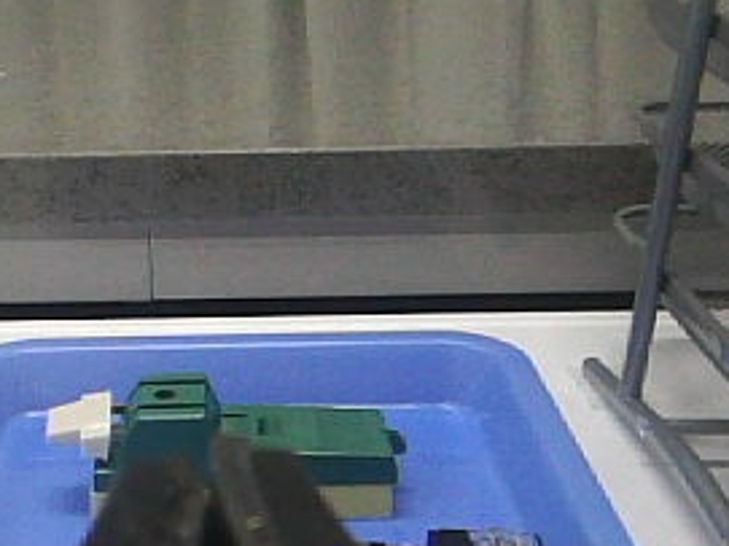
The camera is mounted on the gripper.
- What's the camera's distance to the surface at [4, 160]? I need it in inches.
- Its depth is about 27.2 inches.
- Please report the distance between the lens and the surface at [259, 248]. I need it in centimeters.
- Approximately 73.2 centimeters.
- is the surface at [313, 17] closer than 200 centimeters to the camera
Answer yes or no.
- Yes.
